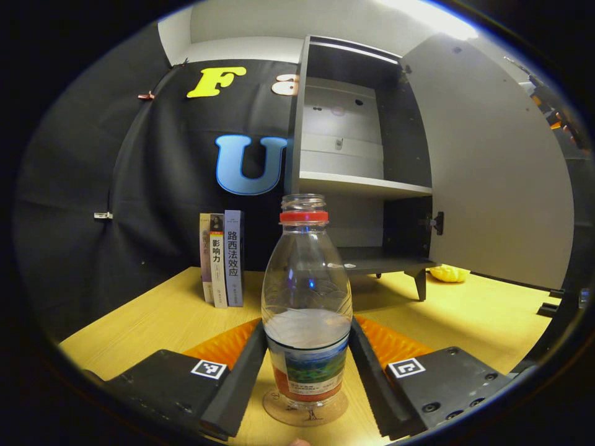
[request] Find the depth of the bottle near column 306, row 303. (in millimetres) Format: JSON
[reply] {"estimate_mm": 97}
[request] how far away is the point at column 402, row 150 from the camera in this shot
(in millimetres) Format: JSON
[reply] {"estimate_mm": 552}
[request] Tell me which of the point at column 272, row 281 and the point at column 414, row 326 is more distant from the lens. Format: JSON
[reply] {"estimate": "point at column 414, row 326"}
[request] Camera-to-point at column 320, row 209 range? (in millimetres) Format: JSON
[reply] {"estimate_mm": 111}
[request] depth of the point at column 315, row 107
(in millimetres) Format: JSON
[reply] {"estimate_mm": 650}
[request] what's the real distance the bottle near column 306, row 303 to the point at column 320, row 209
(in millimetres) Format: JSON
[reply] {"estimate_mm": 60}
